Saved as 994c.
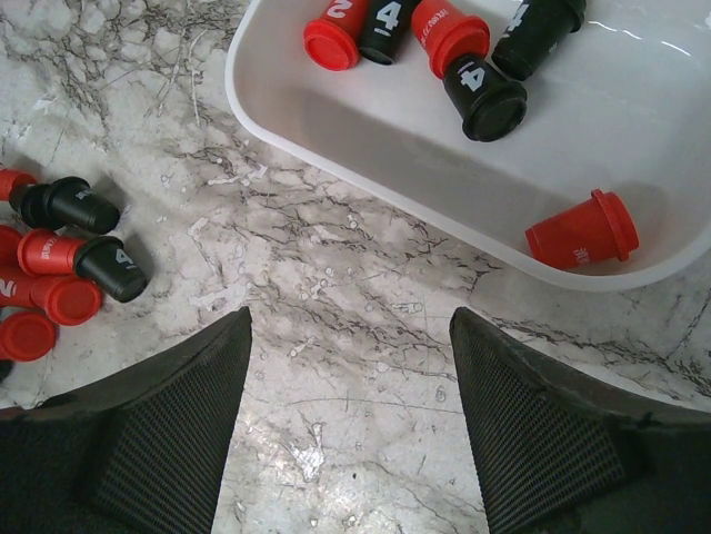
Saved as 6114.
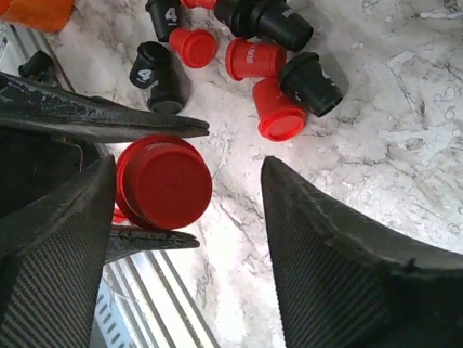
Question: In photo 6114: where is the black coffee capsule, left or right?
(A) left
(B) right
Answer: B

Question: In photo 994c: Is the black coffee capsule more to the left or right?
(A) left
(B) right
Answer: B

